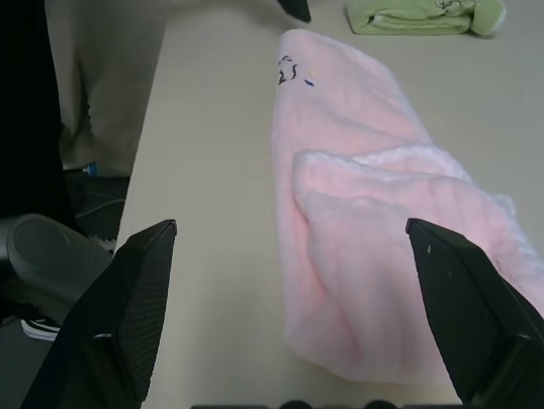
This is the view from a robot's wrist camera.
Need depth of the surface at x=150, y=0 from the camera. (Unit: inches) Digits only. 46.5
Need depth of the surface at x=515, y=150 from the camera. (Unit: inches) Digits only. 12.4
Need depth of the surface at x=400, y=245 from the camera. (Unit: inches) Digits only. 8.8
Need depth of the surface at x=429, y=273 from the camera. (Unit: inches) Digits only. 4.5
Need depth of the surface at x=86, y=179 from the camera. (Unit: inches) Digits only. 60.4
